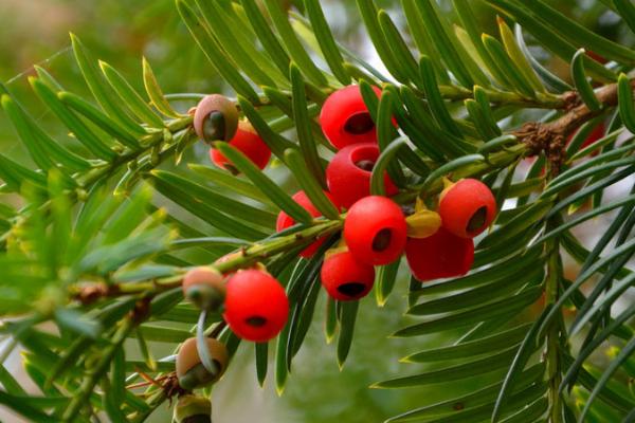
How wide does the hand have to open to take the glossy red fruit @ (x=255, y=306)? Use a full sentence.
For the glossy red fruit @ (x=255, y=306), the width is 10 mm.
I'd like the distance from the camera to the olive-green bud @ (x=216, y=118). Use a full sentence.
The range from the camera to the olive-green bud @ (x=216, y=118) is 216 mm.
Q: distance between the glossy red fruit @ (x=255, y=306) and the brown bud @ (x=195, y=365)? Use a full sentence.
The distance from the glossy red fruit @ (x=255, y=306) to the brown bud @ (x=195, y=365) is 25 mm.
